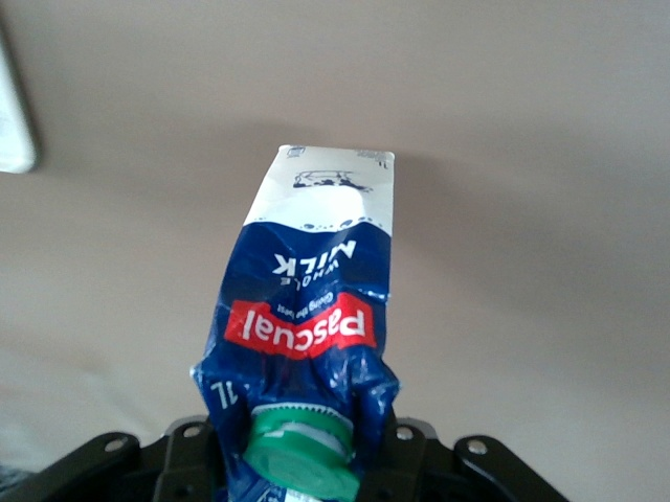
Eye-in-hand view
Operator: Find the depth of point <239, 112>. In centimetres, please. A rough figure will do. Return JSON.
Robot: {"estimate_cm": 37}
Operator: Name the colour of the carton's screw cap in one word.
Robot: Green
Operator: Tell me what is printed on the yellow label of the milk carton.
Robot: The label is red; it says Pascual.
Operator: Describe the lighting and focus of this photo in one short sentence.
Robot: The lighting is soft and dim, and the image is slightly blurry.
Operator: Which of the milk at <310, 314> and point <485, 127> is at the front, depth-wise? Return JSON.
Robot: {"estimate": "milk at <310, 314>"}
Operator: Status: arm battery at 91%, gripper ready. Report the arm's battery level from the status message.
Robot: 91%
